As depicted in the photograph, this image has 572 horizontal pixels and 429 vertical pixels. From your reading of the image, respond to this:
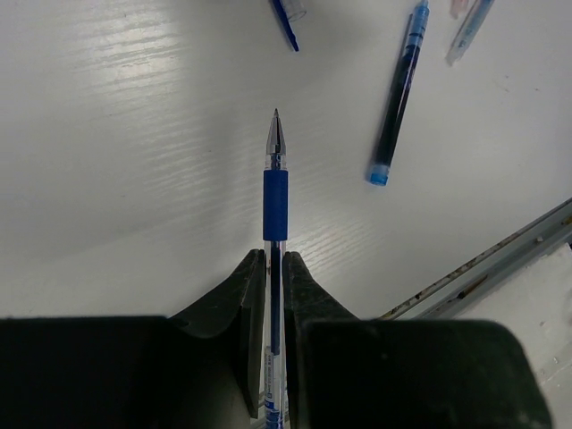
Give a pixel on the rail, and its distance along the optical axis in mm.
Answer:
(500, 256), 262 mm

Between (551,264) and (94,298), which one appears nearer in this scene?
(94,298)

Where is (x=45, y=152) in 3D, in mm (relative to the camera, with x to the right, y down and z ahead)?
(-98, -27, 139)

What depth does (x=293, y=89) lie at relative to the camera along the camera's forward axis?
0.182m

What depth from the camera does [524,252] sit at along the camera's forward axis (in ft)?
0.894

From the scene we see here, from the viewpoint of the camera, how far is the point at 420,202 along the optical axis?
22.4cm

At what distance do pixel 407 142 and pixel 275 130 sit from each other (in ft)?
0.350

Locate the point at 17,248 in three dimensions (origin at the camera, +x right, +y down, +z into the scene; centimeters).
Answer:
(-10.8, 1.2, 13.7)

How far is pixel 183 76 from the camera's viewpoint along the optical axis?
0.523 ft

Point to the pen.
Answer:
[275,192]

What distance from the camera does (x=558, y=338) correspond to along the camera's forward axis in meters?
0.292

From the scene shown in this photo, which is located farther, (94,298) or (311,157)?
(311,157)

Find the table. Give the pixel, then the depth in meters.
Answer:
(133, 134), 0.152 meters

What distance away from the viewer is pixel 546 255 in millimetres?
280

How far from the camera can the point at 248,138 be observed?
0.571 feet

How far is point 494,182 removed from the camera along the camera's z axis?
0.252 metres

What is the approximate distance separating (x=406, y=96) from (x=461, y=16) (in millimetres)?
80

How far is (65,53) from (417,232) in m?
0.207

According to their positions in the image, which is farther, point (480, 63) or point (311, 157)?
point (480, 63)

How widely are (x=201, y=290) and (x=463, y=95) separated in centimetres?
20.9
